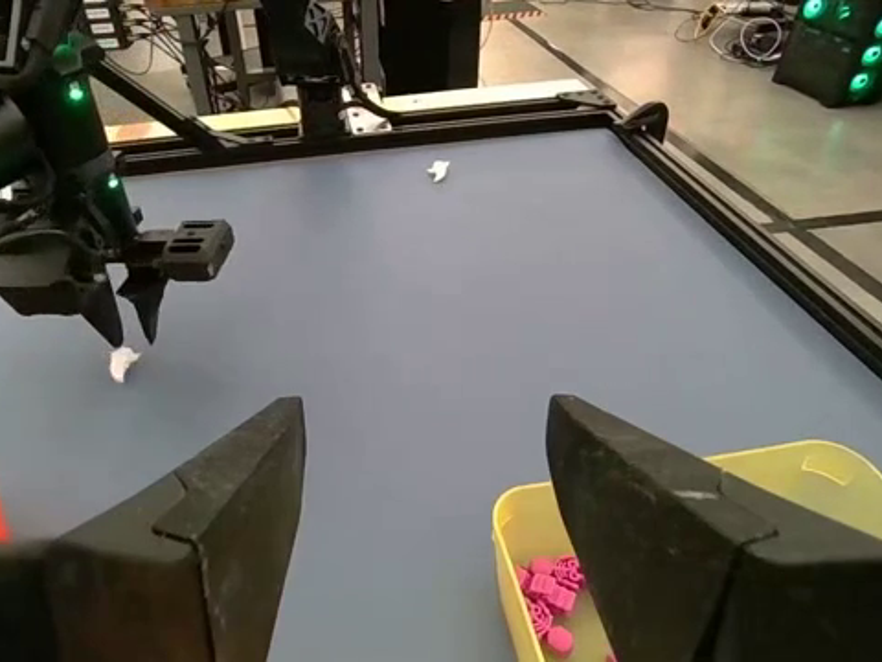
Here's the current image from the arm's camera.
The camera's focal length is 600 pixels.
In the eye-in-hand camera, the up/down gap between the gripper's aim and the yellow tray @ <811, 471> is 0.120 m down.
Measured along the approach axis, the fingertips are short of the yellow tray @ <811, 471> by 0.163 m.
